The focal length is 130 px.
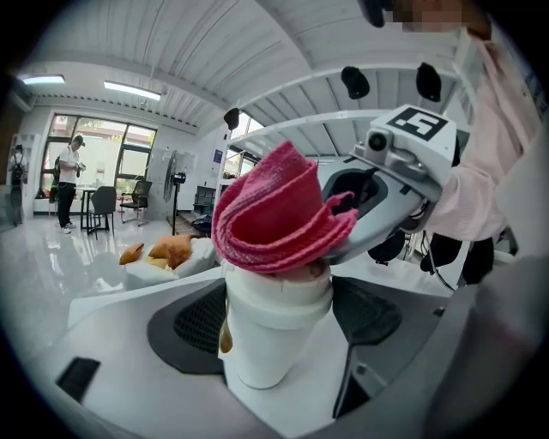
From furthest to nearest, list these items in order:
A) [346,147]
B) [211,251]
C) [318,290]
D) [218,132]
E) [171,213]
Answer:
[218,132] → [171,213] → [211,251] → [346,147] → [318,290]

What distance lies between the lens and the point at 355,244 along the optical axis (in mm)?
68

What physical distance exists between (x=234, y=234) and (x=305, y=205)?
0.03m

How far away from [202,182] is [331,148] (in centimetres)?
410.6

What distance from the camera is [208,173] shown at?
3.99m

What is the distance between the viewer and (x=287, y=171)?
0.175 ft

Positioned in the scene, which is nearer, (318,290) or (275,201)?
(275,201)

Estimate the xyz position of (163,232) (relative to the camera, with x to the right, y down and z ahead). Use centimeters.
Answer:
(-230.2, 30.1, 208.9)

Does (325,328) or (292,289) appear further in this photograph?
(325,328)

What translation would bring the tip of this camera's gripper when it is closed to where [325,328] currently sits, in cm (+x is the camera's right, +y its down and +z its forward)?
(9.7, 19.5, 11.7)

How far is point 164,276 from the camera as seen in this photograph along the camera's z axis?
652 mm

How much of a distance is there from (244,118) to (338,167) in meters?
4.82

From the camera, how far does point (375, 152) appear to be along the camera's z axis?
97 mm

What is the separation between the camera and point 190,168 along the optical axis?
3.31 m

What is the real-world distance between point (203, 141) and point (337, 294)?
5.04 metres

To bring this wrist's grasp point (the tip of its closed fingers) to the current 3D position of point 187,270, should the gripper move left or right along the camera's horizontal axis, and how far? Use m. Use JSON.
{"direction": "left", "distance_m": 0.667}

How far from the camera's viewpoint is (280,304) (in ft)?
0.21

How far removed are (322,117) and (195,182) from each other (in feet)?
13.63

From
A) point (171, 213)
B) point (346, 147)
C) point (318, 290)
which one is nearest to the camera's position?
point (318, 290)

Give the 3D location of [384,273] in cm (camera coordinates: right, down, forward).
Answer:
(57.0, 30.1, 54.6)

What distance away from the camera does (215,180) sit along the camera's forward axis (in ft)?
13.96

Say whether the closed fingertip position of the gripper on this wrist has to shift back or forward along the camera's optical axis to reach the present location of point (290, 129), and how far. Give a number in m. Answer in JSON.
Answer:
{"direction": "forward", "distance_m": 0.701}

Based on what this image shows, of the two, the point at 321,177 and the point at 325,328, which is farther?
the point at 325,328

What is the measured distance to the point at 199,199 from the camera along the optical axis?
3776 millimetres

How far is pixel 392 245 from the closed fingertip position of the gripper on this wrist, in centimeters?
52.1

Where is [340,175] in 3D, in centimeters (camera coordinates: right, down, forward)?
(5.7, -3.9, 10.9)

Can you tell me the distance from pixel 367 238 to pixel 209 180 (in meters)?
4.83
